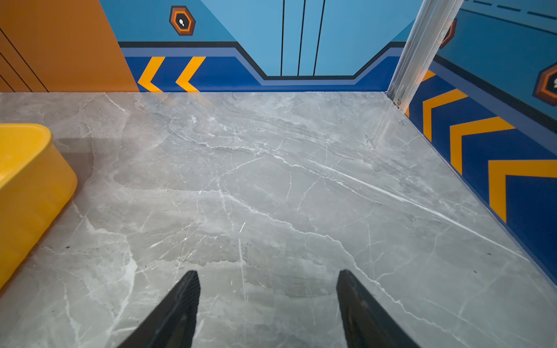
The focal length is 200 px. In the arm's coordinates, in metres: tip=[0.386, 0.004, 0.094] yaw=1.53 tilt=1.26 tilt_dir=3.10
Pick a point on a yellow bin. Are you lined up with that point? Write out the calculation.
Yellow bin: pixel (45, 192)
Going straight down, the gripper lands at: (270, 319)
Gap right in the picture: about -0.223 m
Gap up in the picture: about 0.092 m
Picture right, in the arm's axes = (cos(yaw), sin(yaw)) = (cos(1.53), sin(1.53)) = (0.041, 0.999)
Picture up, in the arm's axes = (-sin(yaw), cos(yaw)) = (-0.999, 0.041)
Move = gap right * picture right + gap up * picture up = -0.223 * (0.041, 0.999) + 0.092 * (-0.999, 0.041) = (-0.101, -0.219) m
Target = tip + move = (0.386, 0.004) + (-0.101, -0.219) = (0.285, -0.215) m
Distance to move = sqrt((-0.101)^2 + (-0.219)^2) = 0.241 m
Lined up (within 0.02 m)? 0.241 >= 0.02, so no
